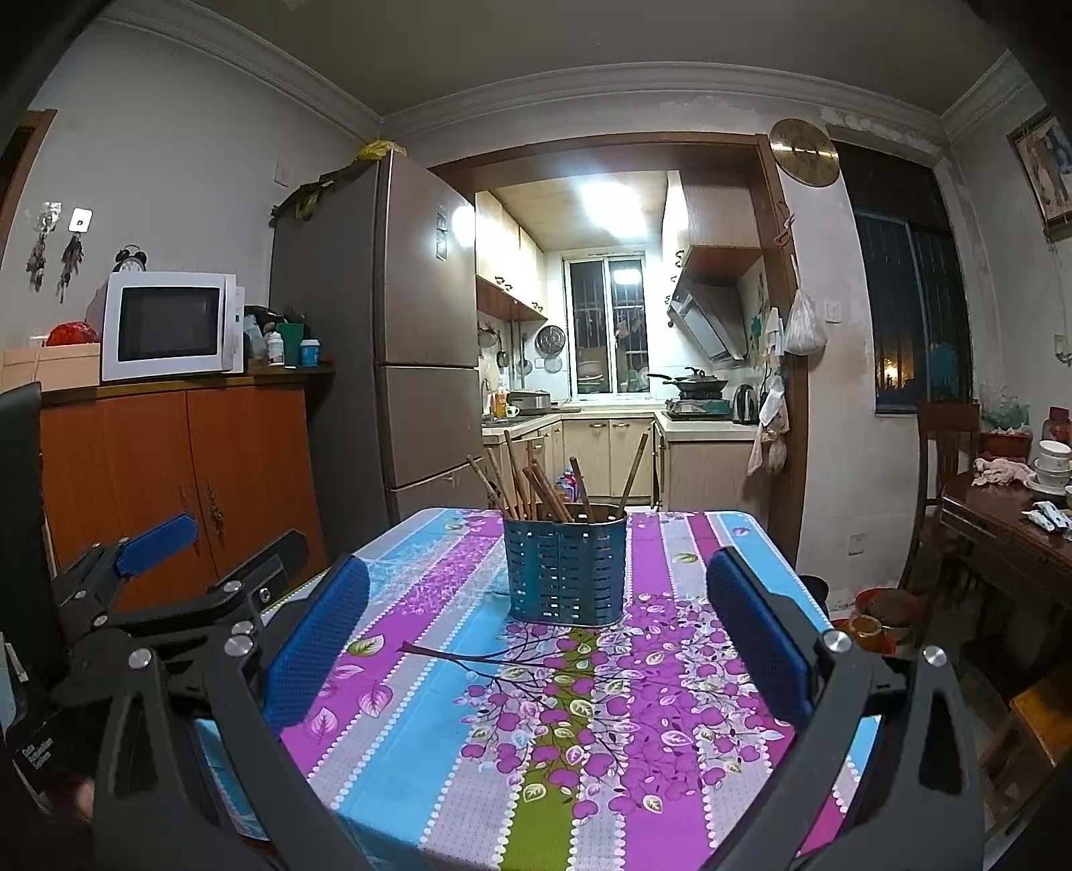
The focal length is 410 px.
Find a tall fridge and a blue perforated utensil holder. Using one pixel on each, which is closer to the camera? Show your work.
Tall fridge: pixel (381, 277), depth ≈ 103.7 cm
Blue perforated utensil holder: pixel (567, 569), depth ≈ 46.4 cm
Comparison: 46.4 < 103.7
Answer: blue perforated utensil holder
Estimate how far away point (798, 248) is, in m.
1.29
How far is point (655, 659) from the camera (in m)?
0.39
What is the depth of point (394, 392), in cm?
109.7
